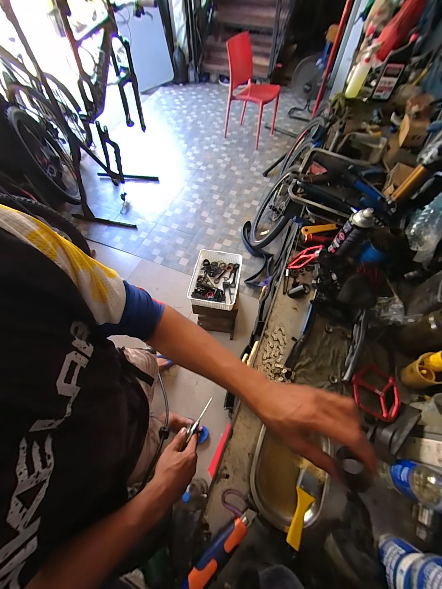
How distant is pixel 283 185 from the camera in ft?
6.117

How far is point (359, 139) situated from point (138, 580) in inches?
80.54

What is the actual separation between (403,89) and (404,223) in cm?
123.3

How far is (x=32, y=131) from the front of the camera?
183.0 cm

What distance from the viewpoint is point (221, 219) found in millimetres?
2043

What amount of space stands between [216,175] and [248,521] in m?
2.645

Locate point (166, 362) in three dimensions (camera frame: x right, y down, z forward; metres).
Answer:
(-0.344, 0.427, 1.340)

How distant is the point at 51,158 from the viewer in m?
2.006

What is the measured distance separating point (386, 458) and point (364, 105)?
1.806 meters

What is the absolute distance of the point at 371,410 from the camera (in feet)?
1.649

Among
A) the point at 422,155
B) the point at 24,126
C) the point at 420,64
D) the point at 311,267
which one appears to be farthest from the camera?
the point at 24,126

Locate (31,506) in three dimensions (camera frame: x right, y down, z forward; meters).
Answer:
(-0.172, 0.193, 0.189)

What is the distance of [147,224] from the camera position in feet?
6.556

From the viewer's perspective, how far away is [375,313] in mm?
629

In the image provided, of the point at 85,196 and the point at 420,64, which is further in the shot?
the point at 85,196

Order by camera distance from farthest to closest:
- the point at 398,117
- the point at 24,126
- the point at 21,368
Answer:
the point at 24,126 > the point at 398,117 > the point at 21,368

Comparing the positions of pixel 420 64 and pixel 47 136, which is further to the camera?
pixel 47 136

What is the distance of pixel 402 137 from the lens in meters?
1.081

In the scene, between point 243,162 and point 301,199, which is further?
point 243,162

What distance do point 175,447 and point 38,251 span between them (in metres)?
0.489

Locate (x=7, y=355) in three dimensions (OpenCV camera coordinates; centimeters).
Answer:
(-17.6, 5.0, 17.1)

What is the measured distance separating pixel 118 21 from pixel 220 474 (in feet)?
9.228

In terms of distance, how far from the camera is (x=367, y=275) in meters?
0.650
